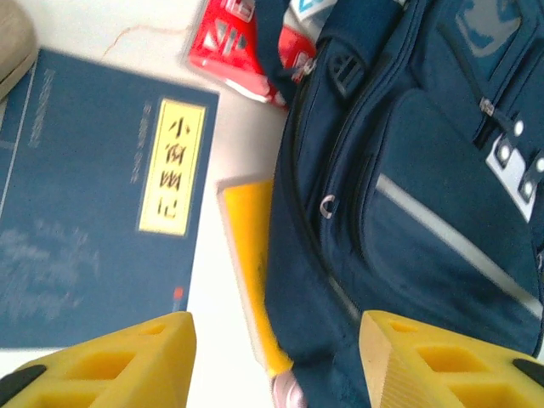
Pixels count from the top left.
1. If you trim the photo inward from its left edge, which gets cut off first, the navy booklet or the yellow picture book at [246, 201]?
the navy booklet
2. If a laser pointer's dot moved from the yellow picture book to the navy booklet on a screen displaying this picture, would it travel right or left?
left
